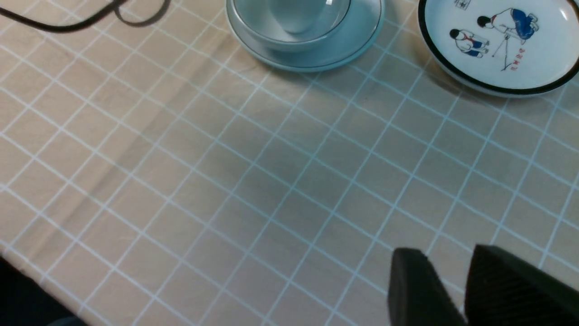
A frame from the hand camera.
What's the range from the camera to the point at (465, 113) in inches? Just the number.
17.7
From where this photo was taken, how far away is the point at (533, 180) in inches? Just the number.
16.7
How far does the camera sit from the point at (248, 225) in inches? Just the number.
15.8
